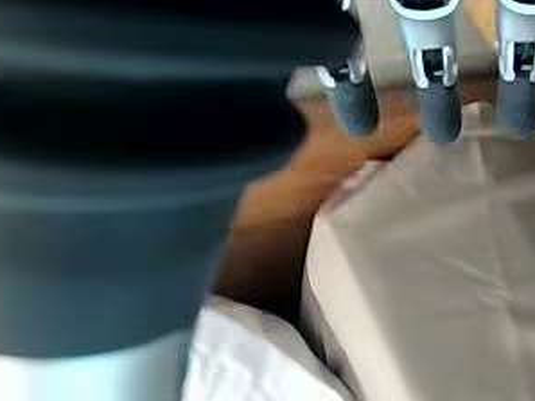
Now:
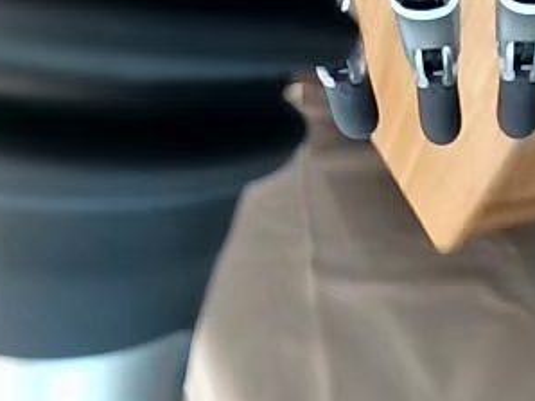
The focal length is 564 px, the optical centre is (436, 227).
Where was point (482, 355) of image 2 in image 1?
out of view
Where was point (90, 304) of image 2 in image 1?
on the gripper
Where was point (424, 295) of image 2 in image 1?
out of view
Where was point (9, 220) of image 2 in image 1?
on the gripper
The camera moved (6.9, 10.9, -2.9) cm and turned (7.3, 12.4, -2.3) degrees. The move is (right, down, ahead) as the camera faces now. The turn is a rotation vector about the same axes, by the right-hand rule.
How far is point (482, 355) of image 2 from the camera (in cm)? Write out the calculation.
Match in image 1: out of view, so can't triangulate
Depth by eye ~ 50.8 cm
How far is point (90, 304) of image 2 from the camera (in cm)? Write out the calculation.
Match in image 1: it moves with the camera, so can't triangulate
Depth by eye ~ 7.2 cm
